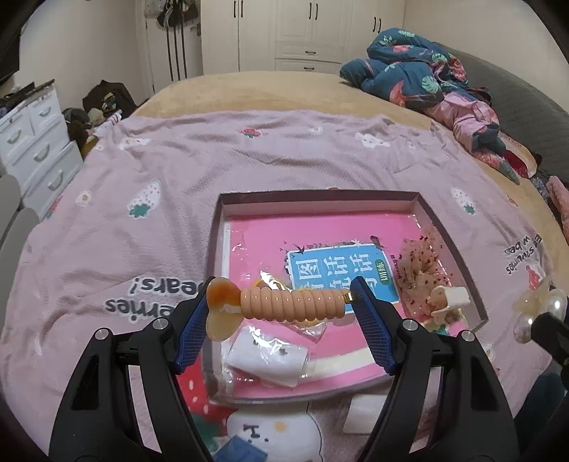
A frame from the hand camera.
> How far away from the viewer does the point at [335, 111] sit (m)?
It's 0.649 m away.
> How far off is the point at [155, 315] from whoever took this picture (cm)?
That's 18.4 cm.
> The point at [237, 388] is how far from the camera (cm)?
About 14.9 cm from the camera.
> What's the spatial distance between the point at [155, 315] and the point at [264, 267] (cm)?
13.3 cm or so.
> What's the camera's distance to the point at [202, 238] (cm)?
25.2 cm from the camera.
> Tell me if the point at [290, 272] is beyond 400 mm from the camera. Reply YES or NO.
NO.
